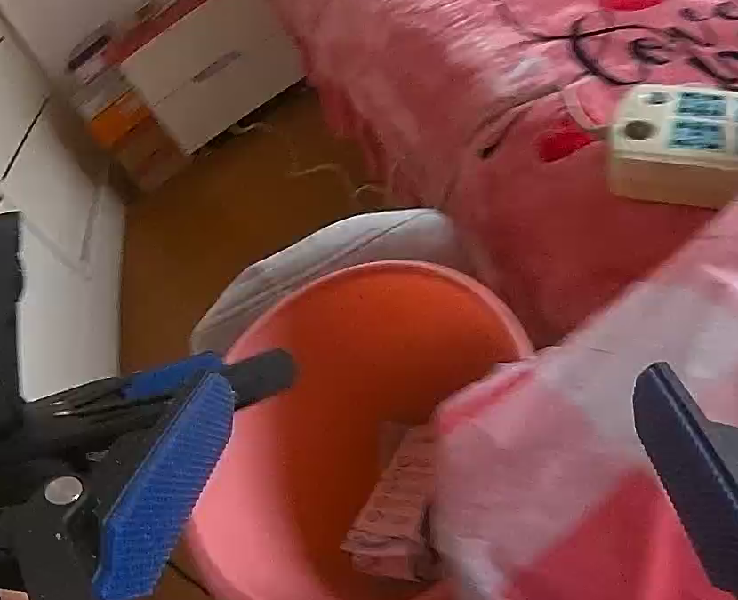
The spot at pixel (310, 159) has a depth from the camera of 142 centimetres.
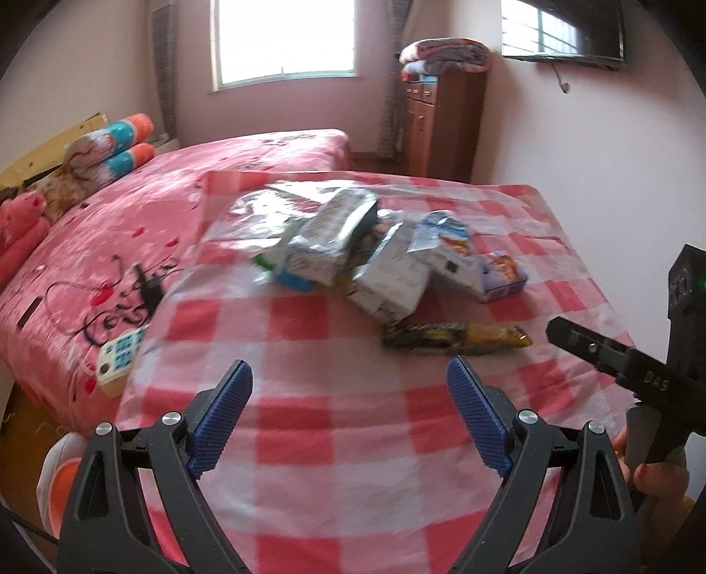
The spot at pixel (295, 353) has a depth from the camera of 22 centimetres.
